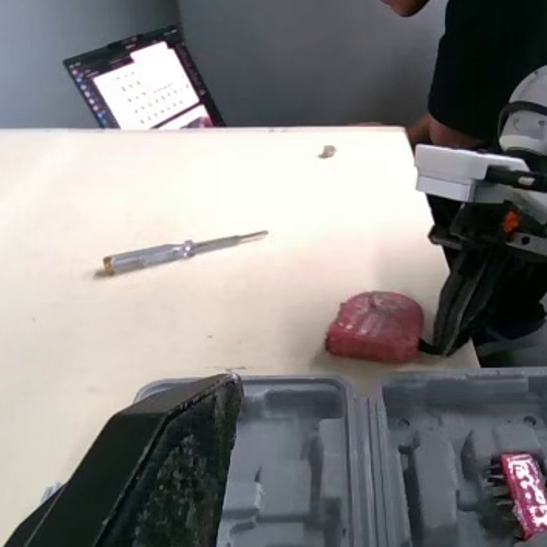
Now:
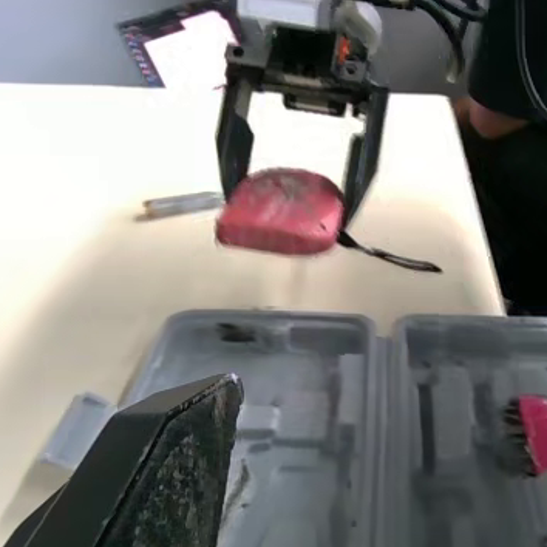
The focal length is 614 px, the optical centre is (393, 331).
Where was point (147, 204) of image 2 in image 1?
[107, 261]
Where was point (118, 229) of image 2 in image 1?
[77, 289]
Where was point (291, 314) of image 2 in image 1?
[266, 378]
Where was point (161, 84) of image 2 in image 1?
[114, 122]
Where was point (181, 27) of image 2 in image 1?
[130, 60]
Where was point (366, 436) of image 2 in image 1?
[353, 508]
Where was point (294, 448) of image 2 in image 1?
[279, 525]
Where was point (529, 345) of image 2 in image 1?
[506, 396]
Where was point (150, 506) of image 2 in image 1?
on the gripper
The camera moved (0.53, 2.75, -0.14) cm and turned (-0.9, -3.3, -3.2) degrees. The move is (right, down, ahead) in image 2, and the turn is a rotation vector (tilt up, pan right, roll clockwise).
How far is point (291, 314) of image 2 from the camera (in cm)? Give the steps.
In image 1: (266, 378)
Lens distortion: small
Corrected for the turn = (266, 378) rotated by (0.9, 3.3, 3.2) degrees = (300, 362)
Parallax in y = 362 − 314 = 48 px
Pixels from centre = 362 − 331 = 31 px
Depth = (focal length × move down − pixels from centre × move ahead) ÷ parallax = (614 × 2.75 − 31 × (-0.14)) ÷ 48 = (1688.5 − (-4.34)) ÷ 48 = 1692.84 ÷ 48 = 35.3 cm
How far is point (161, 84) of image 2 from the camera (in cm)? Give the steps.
In image 1: (114, 122)
Lens distortion: small
Corrected for the turn = (114, 122) rotated by (0.9, 3.3, 3.2) degrees = (166, 102)
Parallax in y = 102 − 84 = 18 px
Pixels from centre = 102 − 331 = -229 px
Depth = (focal length × move down − pixels from centre × move ahead) ÷ parallax = (614 × 2.75 − (-229) × (-0.14)) ÷ 18 = (1688.5 − 32.06) ÷ 18 = 1656.44 ÷ 18 = 92.0 cm
